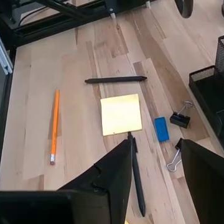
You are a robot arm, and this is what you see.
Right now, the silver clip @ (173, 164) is 9.5 in from the gripper tips.
